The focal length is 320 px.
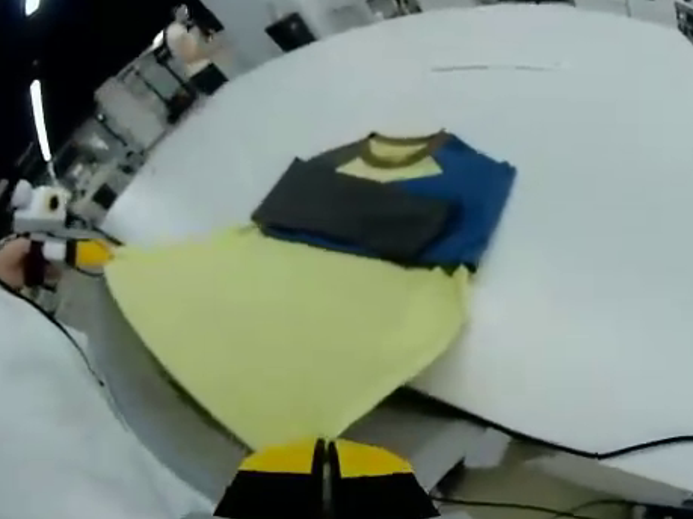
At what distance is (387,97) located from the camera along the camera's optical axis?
0.562 m

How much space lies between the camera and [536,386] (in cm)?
19.5

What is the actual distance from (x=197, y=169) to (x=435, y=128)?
0.721 metres

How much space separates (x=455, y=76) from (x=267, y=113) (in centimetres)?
54.0

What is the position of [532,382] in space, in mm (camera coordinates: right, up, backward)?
(141, -87, -199)

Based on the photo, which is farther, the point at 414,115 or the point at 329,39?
the point at 329,39

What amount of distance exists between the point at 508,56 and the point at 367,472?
0.706 metres

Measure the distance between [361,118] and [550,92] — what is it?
336 mm

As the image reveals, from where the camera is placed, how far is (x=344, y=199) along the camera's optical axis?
1.336ft

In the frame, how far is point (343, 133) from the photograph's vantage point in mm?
543

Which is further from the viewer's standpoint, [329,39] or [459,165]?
[329,39]

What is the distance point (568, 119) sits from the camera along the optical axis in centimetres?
33.0

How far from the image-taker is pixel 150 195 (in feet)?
3.403

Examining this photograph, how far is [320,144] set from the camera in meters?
0.557

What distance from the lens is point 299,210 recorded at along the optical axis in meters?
0.435

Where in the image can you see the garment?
(302, 314)

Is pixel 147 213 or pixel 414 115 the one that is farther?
pixel 147 213

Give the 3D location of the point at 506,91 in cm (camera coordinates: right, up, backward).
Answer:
(25.7, 27.8, -42.0)

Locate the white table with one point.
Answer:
(636, 239)
